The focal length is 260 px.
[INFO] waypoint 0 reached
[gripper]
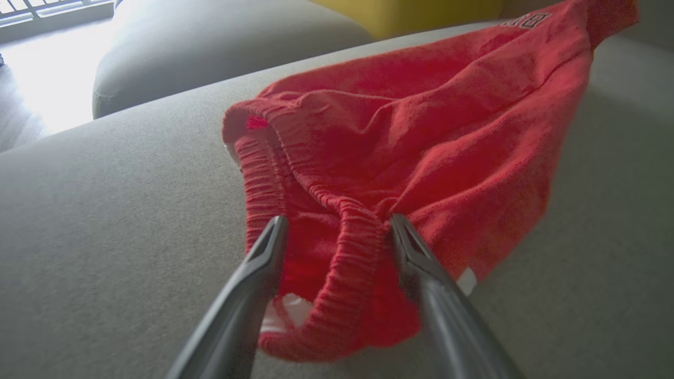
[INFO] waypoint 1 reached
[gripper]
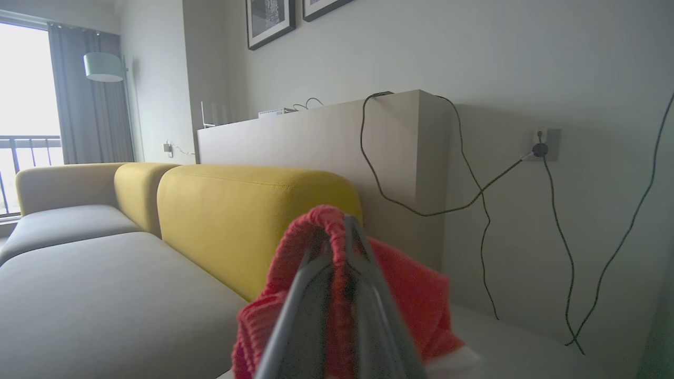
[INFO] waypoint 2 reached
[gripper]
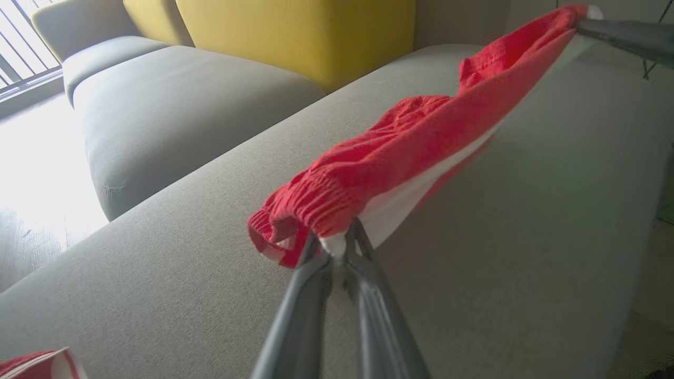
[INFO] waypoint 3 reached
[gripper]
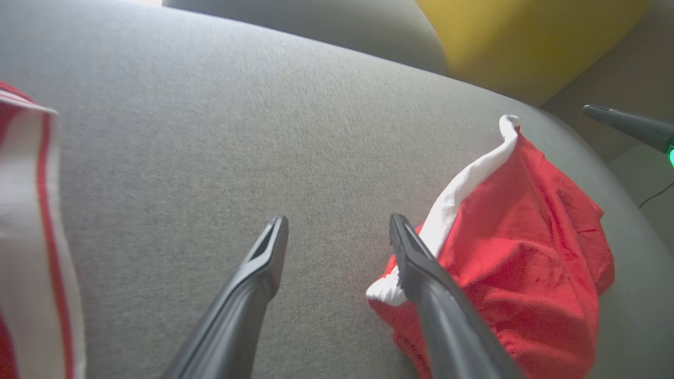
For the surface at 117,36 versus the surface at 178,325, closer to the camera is the surface at 178,325.
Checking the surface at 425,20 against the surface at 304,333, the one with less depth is the surface at 304,333.
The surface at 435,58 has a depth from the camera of 58.8 centimeters.
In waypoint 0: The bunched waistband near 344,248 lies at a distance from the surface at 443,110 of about 9.1 centimeters.
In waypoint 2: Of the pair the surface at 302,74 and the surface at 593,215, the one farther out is the surface at 302,74.
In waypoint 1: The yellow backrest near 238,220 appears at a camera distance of 71.8 centimeters.
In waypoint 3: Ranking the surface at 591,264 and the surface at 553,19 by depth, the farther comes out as the surface at 553,19.
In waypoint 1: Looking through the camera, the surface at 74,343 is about 48.0 centimeters away.
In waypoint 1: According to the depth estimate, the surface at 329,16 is 106.1 centimeters from the camera.
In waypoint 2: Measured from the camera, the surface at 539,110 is 35.6 centimeters away.
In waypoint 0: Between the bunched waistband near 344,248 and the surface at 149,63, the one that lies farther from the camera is the surface at 149,63.
